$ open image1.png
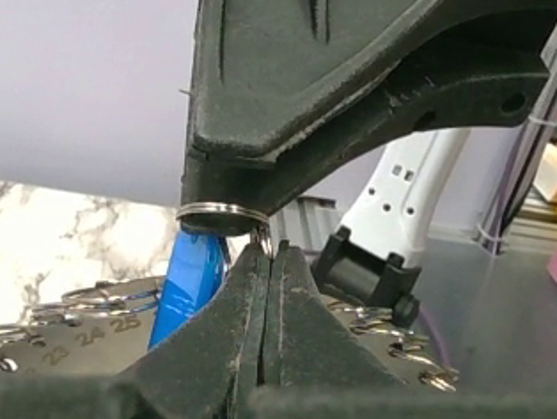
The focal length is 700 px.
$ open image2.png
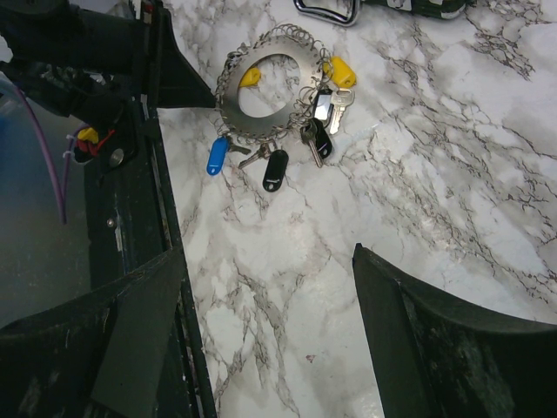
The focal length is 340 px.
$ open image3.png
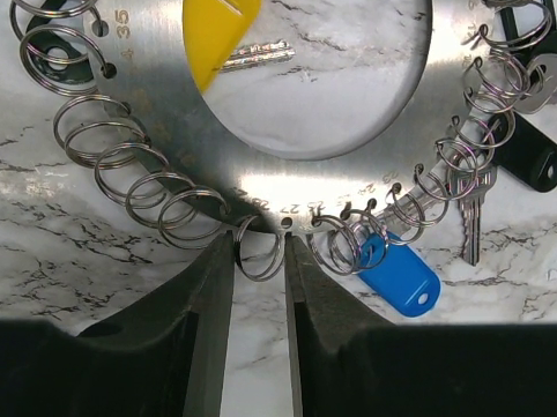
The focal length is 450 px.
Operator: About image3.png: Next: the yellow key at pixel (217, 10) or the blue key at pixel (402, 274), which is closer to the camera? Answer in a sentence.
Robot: It's the yellow key.
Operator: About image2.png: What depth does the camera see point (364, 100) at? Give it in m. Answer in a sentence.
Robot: Its depth is about 0.349 metres.
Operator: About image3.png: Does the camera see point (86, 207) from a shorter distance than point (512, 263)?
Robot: Yes.
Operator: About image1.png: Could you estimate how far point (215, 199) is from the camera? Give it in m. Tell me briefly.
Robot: Depth: 0.135 metres.
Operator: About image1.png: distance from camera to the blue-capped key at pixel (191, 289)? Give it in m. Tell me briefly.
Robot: Estimated at 0.135 metres.
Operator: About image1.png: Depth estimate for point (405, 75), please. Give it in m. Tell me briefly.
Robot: Maybe 0.175 metres.
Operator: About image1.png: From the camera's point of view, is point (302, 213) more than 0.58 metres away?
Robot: Yes.
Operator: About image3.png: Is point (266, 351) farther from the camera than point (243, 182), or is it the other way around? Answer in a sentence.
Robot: My answer is point (266, 351).
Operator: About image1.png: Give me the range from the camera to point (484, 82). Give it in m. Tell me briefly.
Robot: 0.185 metres.
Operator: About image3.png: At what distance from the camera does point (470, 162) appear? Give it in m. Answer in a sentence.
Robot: It's roughly 0.178 metres from the lens.
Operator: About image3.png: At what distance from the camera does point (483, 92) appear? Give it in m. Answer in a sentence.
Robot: The camera is 0.171 metres from point (483, 92).
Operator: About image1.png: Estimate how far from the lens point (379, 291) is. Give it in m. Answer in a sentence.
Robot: It's roughly 0.531 metres from the lens.
